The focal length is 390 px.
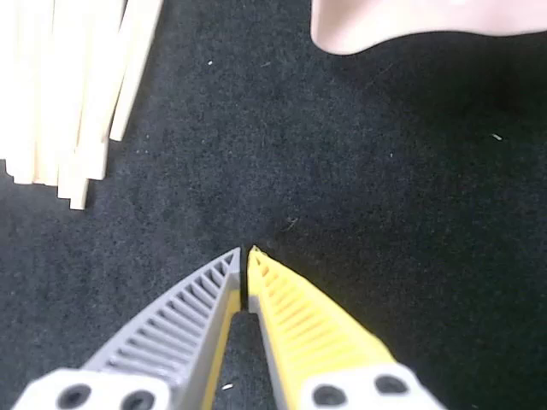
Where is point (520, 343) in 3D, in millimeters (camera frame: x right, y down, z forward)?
(88, 50, 137)

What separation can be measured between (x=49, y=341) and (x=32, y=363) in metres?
0.01

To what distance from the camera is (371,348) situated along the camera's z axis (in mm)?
95

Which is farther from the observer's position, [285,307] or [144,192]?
[144,192]

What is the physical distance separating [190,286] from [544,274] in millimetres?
124

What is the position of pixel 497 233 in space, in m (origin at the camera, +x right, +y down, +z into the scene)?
(0.082, 0.011, 0.142)

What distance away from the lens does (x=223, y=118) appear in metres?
0.17

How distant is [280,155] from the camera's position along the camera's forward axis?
0.16m

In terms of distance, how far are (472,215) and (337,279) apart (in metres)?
0.06

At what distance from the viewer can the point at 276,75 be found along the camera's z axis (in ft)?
0.54

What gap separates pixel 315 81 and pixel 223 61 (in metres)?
0.04

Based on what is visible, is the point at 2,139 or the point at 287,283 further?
the point at 2,139

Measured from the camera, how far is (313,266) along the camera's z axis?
152 mm

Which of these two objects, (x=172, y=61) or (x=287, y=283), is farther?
(x=172, y=61)

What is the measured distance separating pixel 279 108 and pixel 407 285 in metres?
0.09

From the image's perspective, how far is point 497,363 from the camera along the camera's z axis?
13.7 centimetres

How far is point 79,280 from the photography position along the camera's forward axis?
16.7 cm

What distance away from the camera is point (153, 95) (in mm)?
172

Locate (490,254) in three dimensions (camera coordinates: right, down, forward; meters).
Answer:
(0.079, 0.019, 0.142)

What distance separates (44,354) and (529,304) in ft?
0.64

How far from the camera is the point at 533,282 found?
0.454 feet
